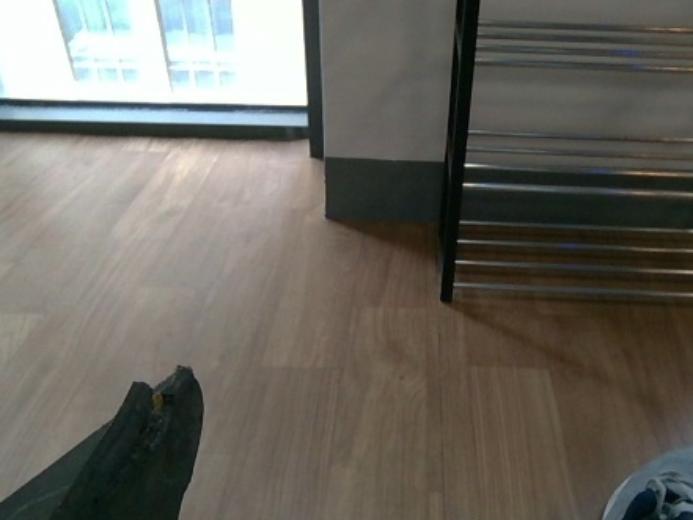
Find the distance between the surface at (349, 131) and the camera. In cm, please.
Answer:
103.5 cm
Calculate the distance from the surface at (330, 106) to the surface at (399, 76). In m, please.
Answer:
0.125 m
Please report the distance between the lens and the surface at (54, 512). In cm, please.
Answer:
7.0 cm
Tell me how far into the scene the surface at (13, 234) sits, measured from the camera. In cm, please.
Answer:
111.8 cm
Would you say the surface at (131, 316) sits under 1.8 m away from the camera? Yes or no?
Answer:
yes
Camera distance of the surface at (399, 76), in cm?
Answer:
96.6 cm
